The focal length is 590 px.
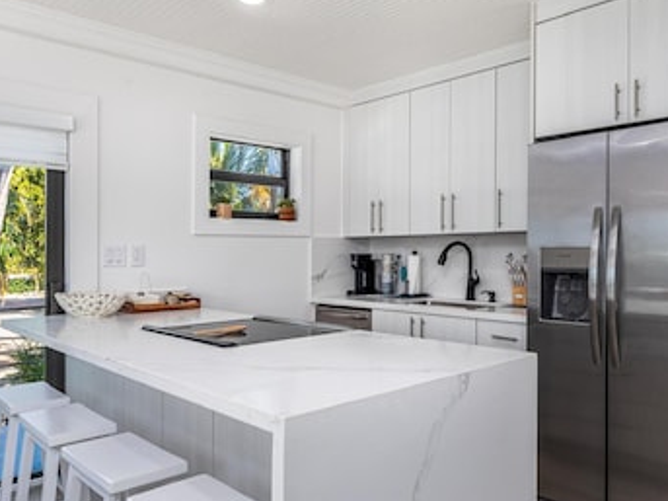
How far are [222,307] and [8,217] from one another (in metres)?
1.42

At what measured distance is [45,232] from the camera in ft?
10.5

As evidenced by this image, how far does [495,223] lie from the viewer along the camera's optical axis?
346 centimetres

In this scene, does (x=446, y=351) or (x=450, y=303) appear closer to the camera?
(x=446, y=351)

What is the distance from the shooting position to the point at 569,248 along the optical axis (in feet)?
8.35

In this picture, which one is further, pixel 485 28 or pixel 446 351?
pixel 485 28

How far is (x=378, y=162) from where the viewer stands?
13.8 feet

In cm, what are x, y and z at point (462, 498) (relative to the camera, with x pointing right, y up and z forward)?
(34, -65, 154)

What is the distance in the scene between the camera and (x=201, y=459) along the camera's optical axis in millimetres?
2005

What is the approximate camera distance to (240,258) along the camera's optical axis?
3892 mm

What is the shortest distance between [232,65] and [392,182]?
129 cm

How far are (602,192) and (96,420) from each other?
2165 mm

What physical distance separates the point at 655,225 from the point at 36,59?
9.88 feet

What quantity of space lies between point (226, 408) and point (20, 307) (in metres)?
2.90

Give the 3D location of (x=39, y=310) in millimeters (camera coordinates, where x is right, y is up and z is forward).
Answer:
(-1578, -326, 3362)

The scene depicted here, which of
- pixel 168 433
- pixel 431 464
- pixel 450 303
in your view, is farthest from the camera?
pixel 450 303

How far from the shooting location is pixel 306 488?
1.21 m

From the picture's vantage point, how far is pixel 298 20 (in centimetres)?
311

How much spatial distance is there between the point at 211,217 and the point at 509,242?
6.28ft

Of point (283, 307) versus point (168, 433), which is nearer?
point (168, 433)

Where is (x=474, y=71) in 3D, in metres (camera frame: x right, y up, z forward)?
(0.87, 1.11, 3.59)

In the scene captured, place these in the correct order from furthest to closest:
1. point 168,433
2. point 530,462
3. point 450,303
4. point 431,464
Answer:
point 450,303
point 168,433
point 530,462
point 431,464

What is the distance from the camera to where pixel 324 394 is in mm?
1317
